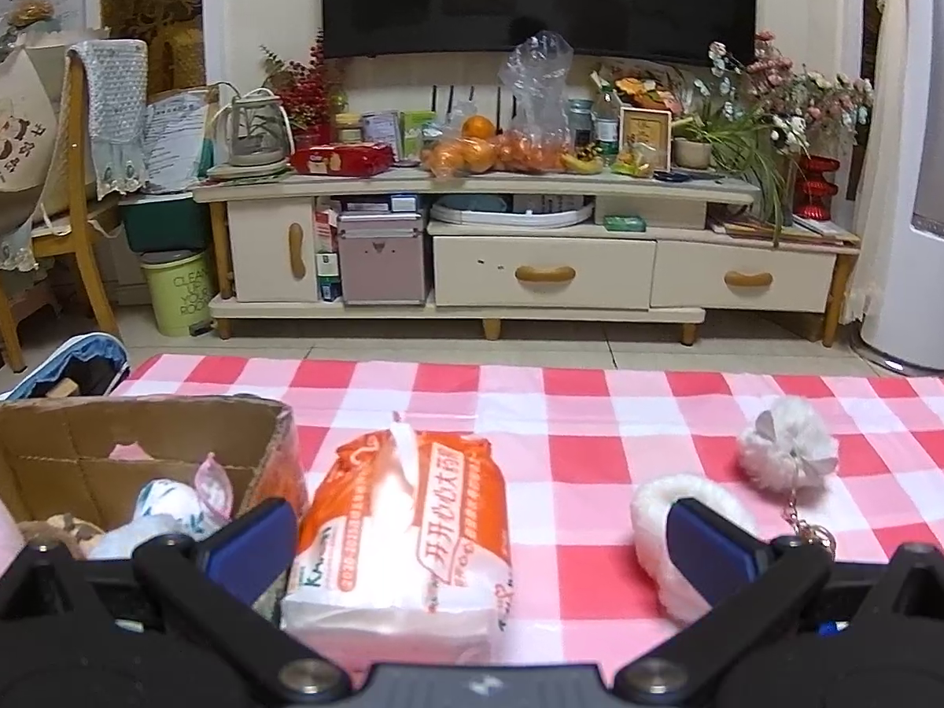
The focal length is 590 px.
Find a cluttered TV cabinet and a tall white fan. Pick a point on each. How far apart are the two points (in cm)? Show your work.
Cluttered TV cabinet: pixel (527, 255), depth ~ 129.9 cm
Tall white fan: pixel (935, 130), depth ~ 102.9 cm
Offset across the image ~ 105.6 cm
Depth offset = 129.9 - 102.9 = 27.0 cm
Distance = sqrt(offset across the image**2 + depth offset**2) = sqrt(105.6**2 + 27.0**2) = 109.0 cm
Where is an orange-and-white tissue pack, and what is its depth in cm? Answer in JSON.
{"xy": [401, 538], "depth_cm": 21.6}
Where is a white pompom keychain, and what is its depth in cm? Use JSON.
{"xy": [787, 452], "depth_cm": 31.3}
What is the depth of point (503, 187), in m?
1.244
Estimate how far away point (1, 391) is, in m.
1.198
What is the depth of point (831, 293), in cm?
134.6
